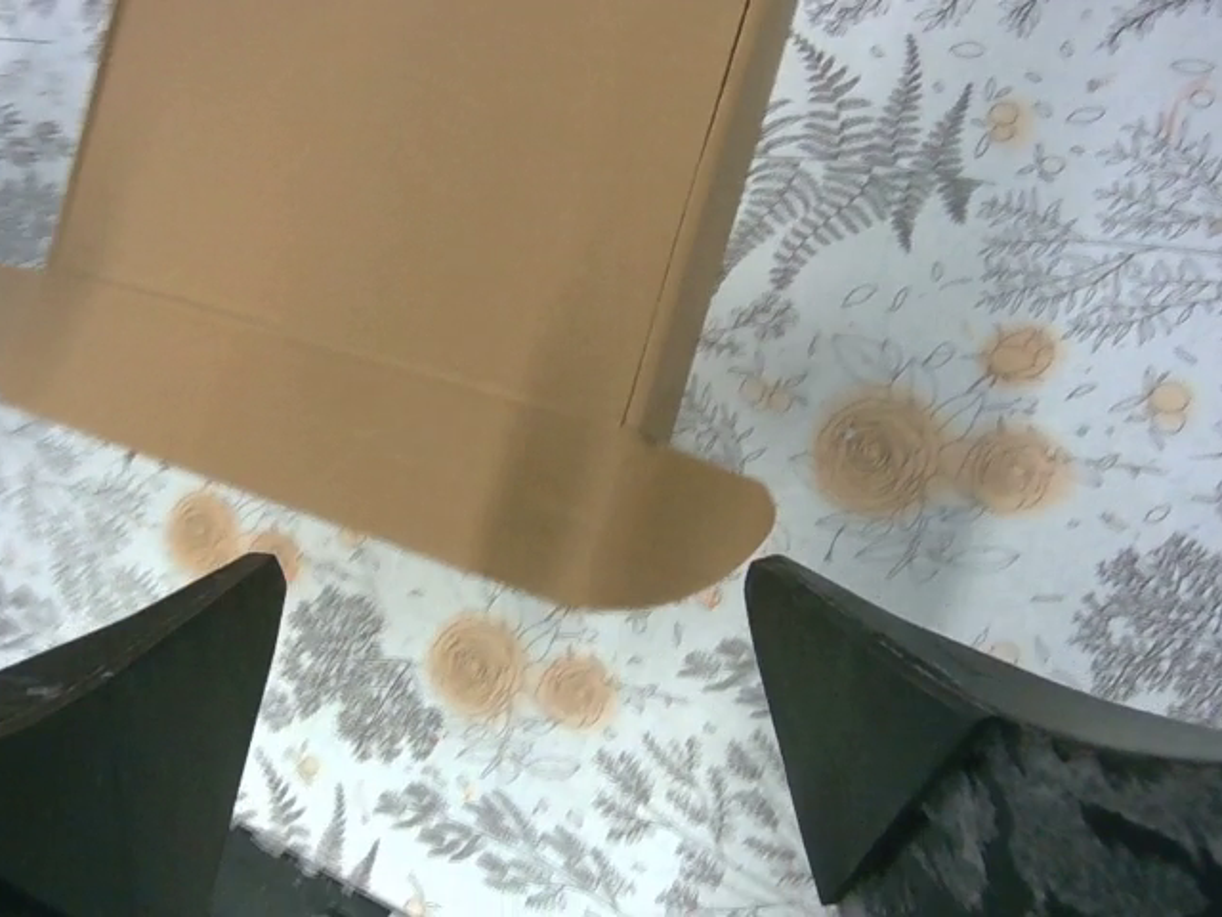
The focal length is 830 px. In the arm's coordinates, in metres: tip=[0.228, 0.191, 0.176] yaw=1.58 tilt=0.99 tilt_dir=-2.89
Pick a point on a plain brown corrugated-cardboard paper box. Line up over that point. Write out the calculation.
Plain brown corrugated-cardboard paper box: at (359, 306)
Spot straight below the gripper: (643, 551)
Offset right in the picture ≈ -0.098 m
Offset up in the picture ≈ 0.085 m
Picture right, in the arm's axes = (cos(yaw), sin(yaw)) = (cos(1.58), sin(1.58)) = (-0.009, 1.000)
Picture up, in the arm's axes = (-sin(yaw), cos(yaw)) = (-1.000, -0.009)
Move = offset right × picture right + offset up × picture up = -0.098 × (-0.009, 1.000) + 0.085 × (-1.000, -0.009) = (-0.084, -0.099) m
Goal = tip + move = (0.228, 0.191) + (-0.084, -0.099) = (0.144, 0.092) m
Length of the move = √((-0.084)² + (-0.099)²) = 0.130 m
Already lined up (within 0.02 m)? 0.130 ≥ 0.02, so no
